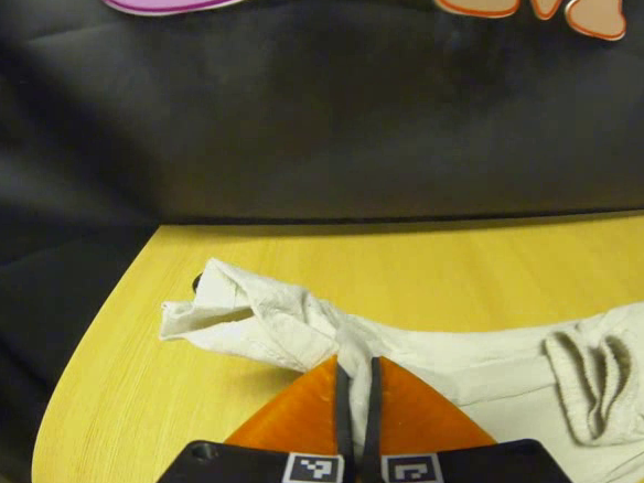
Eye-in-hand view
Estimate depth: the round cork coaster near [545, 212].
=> I don't see a round cork coaster.
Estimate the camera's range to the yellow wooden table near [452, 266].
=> 40 centimetres
